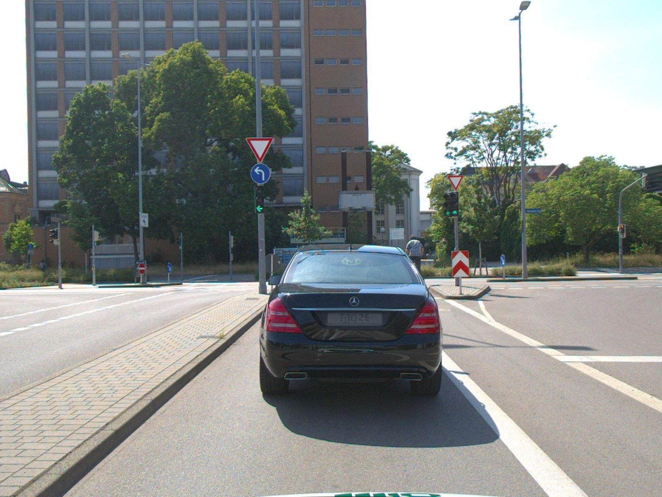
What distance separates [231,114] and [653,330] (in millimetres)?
50134

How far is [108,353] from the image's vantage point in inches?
350

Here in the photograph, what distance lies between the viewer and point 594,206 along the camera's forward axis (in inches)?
1866

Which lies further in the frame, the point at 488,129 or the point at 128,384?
the point at 488,129

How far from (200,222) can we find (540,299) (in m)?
42.5

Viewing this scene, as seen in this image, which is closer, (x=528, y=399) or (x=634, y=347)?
(x=528, y=399)

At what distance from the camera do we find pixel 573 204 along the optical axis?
48514 mm

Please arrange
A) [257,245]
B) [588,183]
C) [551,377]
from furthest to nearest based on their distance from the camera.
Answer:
[257,245] > [588,183] > [551,377]

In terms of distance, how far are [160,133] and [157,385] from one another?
51897 millimetres

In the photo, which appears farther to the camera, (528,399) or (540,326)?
(540,326)

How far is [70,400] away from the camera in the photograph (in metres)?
6.22

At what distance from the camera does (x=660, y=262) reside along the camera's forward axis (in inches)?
1955

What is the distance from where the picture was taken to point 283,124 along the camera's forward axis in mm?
62341

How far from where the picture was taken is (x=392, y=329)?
233 inches

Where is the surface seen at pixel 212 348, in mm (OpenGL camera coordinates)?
(-1636, -1322, -9283)

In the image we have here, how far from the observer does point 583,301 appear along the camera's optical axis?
18.3m

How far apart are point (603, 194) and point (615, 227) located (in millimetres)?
5496

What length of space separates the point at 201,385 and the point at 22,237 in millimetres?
67525

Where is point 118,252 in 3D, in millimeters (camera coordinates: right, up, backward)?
(-23198, -408, -73629)

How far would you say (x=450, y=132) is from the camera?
245 ft

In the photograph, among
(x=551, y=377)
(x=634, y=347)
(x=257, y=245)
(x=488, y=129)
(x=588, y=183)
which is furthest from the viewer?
(x=488, y=129)

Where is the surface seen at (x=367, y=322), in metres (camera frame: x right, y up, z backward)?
(0.33, -0.63, -5.94)

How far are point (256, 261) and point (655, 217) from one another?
3620 cm
